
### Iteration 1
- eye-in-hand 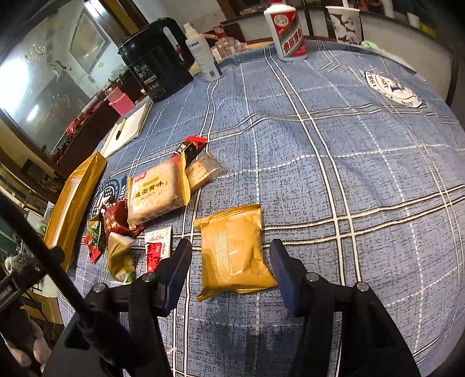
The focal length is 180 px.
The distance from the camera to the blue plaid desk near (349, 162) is one hundred fifty-five millimetres.

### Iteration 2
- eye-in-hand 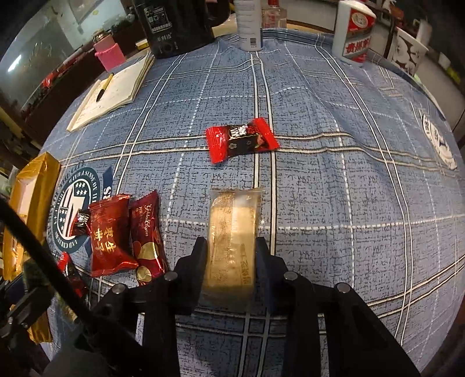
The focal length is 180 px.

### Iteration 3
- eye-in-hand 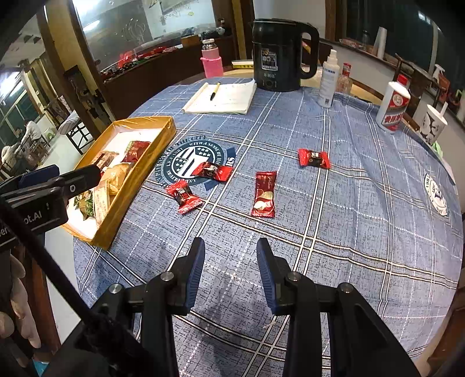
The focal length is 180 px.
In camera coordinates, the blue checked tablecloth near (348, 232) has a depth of two hundred eighteen millimetres.

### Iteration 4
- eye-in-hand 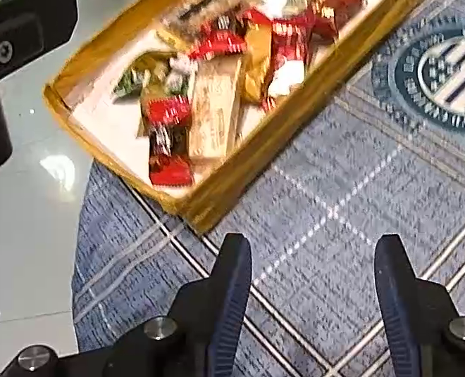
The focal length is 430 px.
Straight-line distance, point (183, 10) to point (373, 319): three hundred thirty-three millimetres.
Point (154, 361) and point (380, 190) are two hundred thirteen millimetres apart.
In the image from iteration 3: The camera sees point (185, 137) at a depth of three hundred seventy-three millimetres.
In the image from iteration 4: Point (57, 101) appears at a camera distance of three hundred eighty-two millimetres.
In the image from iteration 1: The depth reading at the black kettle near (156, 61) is three hundred forty-nine millimetres.
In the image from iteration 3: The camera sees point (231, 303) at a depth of one hundred ninety-three millimetres.
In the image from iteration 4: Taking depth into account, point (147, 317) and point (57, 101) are two hundred twenty-six millimetres apart.
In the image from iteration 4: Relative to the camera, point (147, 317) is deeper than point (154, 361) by one hundred eighty-five millimetres.
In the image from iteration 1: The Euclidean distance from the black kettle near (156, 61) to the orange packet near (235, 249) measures five hundred three millimetres.
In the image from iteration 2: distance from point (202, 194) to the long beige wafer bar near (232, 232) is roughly forty-four millimetres
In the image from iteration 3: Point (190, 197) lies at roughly two hundred seventy-five millimetres from the camera.
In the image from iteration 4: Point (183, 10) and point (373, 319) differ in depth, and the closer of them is point (373, 319).
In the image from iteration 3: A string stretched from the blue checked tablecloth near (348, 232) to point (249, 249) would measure one hundred fifty-one millimetres.
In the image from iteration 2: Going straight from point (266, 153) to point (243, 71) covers one hundred fifty-five millimetres.
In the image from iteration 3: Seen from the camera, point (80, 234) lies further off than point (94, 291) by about forty millimetres.
